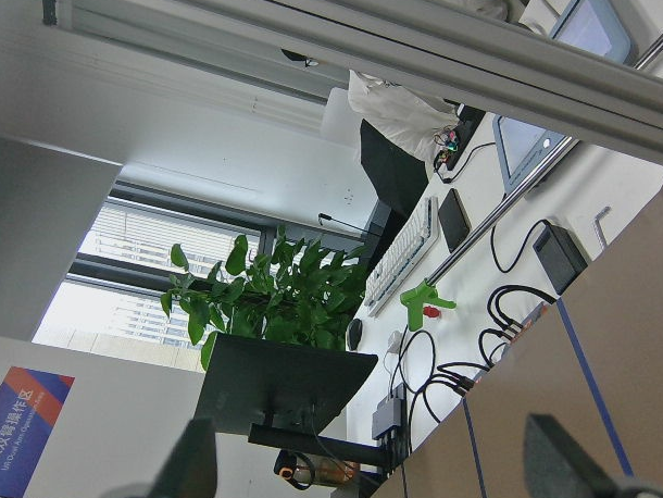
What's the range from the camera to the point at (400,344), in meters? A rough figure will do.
About 1.26 meters from the camera.
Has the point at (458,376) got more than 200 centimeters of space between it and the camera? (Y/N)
N.
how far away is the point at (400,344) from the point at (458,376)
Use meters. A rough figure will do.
roughly 0.43 meters
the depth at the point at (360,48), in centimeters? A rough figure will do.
38 centimeters or so.
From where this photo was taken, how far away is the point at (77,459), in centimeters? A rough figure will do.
That's 221 centimeters.
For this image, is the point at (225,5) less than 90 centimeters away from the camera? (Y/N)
Y.
